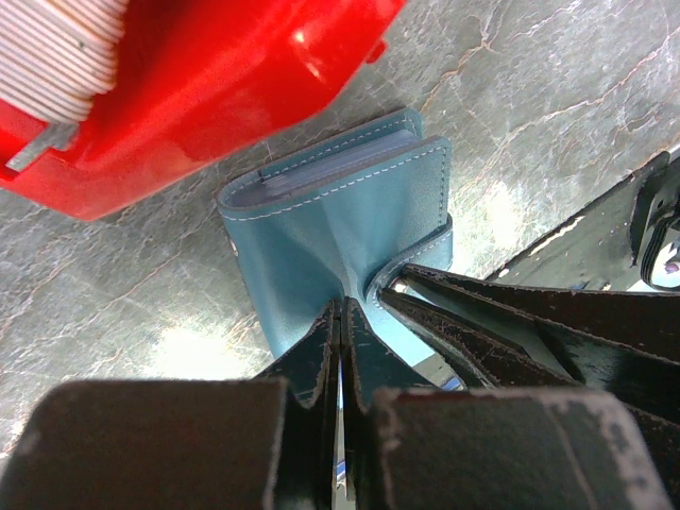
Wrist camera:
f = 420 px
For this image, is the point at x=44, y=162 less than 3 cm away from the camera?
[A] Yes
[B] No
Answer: [B] No
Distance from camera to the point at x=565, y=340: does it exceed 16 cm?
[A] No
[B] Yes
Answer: [A] No
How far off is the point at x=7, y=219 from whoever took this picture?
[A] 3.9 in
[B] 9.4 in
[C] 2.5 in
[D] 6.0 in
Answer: [A] 3.9 in
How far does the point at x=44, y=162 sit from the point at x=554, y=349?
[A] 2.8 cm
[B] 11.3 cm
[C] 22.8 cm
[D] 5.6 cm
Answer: [B] 11.3 cm
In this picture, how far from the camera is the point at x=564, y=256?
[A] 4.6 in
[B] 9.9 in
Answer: [B] 9.9 in
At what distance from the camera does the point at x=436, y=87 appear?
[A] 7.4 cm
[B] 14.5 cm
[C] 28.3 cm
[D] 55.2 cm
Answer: [B] 14.5 cm
